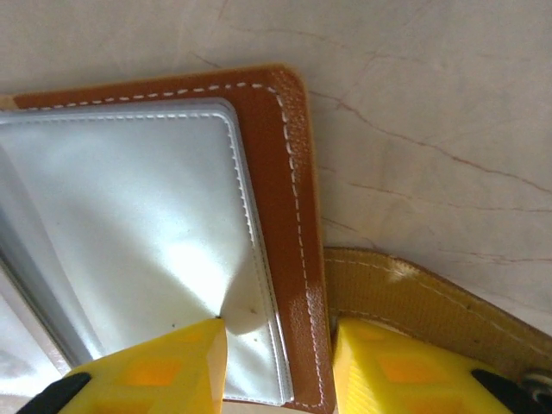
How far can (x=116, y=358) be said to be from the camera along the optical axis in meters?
0.068

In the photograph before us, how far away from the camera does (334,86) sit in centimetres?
5.9

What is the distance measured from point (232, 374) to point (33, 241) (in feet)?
0.219

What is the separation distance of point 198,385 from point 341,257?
0.129ft

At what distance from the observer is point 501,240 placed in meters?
0.069

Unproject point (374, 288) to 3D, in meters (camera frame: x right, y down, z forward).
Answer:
(0.024, 0.019, 0.078)

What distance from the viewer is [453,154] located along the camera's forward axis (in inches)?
2.42

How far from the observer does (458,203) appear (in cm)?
6.6

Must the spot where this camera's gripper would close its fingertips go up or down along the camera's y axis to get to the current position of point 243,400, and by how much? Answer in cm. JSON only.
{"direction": "down", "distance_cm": 2.7}

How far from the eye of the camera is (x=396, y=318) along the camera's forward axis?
0.263ft

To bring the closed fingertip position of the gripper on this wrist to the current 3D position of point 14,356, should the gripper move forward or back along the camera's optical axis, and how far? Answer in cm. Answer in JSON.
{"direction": "forward", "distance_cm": 3.0}

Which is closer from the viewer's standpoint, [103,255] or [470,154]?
[470,154]

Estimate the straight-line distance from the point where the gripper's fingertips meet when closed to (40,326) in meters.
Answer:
0.077

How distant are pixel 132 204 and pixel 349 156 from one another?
0.049 meters

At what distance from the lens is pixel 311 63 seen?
5.8 centimetres

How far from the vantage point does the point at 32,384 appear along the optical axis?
0.132 metres

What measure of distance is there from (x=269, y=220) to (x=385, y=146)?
0.090 ft

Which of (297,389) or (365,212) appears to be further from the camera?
(297,389)

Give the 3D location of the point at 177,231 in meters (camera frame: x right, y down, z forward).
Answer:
(-0.022, 0.005, 0.078)

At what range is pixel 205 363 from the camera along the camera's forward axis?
68mm

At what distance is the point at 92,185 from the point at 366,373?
0.228 feet

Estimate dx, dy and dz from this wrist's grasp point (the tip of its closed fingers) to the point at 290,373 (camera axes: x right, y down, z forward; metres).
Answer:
(0.004, 0.011, 0.002)

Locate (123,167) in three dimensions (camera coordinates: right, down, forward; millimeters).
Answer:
(-32, -9, 72)

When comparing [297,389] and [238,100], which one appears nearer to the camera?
[238,100]

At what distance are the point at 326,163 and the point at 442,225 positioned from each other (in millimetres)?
28
